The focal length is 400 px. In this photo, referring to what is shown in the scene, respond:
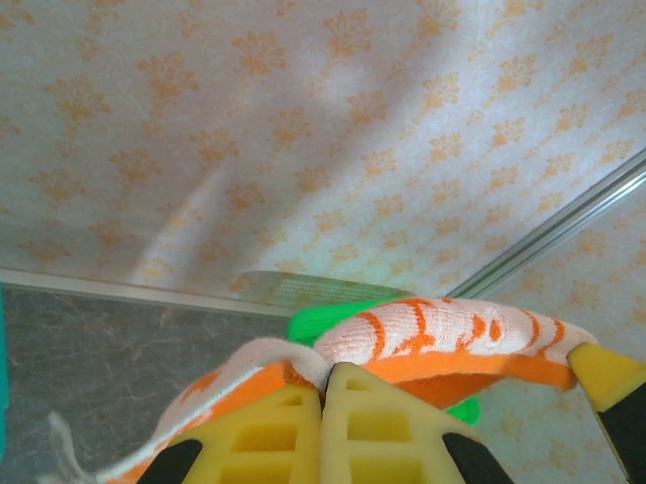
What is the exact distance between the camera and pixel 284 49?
15.79 inches

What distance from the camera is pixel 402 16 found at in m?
0.400

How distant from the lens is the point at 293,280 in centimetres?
72.2

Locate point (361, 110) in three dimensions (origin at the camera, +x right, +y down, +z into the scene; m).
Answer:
(0.053, -0.160, 0.477)

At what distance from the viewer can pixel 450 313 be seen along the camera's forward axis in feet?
0.542

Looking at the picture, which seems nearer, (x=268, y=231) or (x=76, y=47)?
(x=76, y=47)

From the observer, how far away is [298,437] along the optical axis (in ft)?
0.207

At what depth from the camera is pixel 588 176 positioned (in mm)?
674

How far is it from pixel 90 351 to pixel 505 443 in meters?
0.744

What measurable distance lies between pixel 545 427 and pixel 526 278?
27.3 cm

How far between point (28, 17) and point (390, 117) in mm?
373

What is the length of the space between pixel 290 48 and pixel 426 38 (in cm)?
14.8

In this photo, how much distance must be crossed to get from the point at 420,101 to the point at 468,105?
70 millimetres

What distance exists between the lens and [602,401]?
19.7 cm

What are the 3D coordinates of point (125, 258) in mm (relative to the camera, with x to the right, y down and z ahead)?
(-285, 23, 585)

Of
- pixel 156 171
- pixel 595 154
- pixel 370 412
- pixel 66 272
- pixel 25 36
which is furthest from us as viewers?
pixel 595 154

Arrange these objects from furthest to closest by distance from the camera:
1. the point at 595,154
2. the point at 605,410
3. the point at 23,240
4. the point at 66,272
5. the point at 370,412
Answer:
1. the point at 595,154
2. the point at 66,272
3. the point at 23,240
4. the point at 605,410
5. the point at 370,412

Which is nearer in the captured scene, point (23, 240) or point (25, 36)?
point (25, 36)

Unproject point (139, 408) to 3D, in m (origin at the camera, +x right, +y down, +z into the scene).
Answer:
(-0.232, 0.216, 0.512)

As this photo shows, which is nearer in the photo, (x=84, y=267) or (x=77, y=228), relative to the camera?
(x=77, y=228)

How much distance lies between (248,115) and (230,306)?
37.1cm

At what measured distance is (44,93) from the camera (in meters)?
0.383

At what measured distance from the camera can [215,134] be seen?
18.06 inches
